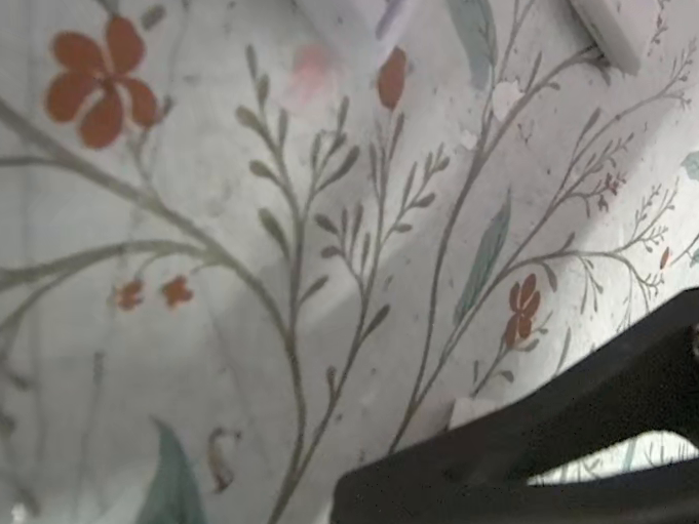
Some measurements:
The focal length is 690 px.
From the camera's point of view, which is nearer: the surface at (94, 173) or the surface at (547, 290)?
A. the surface at (547, 290) B. the surface at (94, 173)

B

the depth at the surface at (581, 378)?
A. 11.5 cm B. 38.0 cm C. 21.0 cm D. 69.0 cm

A

please estimate depth for the surface at (367, 34)
A. 9.6 cm B. 15.8 cm

A

Report the depth value at the surface at (530, 190).
A. 64.5 cm B. 13.3 cm C. 29.3 cm D. 141.8 cm

B

Would you say the surface at (398, 161) lies more than 20 cm from where the camera is?
A. No B. Yes

A

